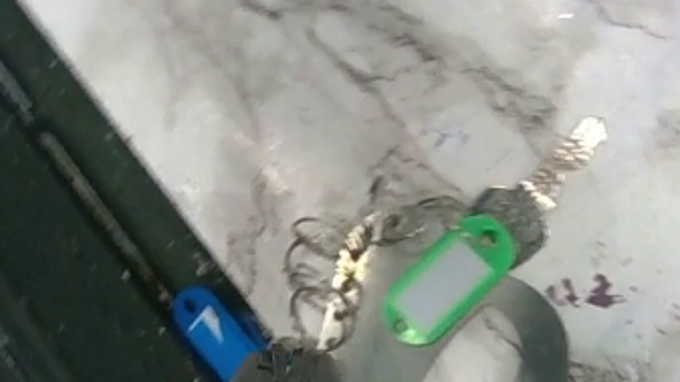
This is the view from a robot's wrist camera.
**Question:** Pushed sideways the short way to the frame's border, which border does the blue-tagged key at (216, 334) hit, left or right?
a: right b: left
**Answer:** b

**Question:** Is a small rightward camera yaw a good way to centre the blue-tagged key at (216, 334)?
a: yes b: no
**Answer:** b

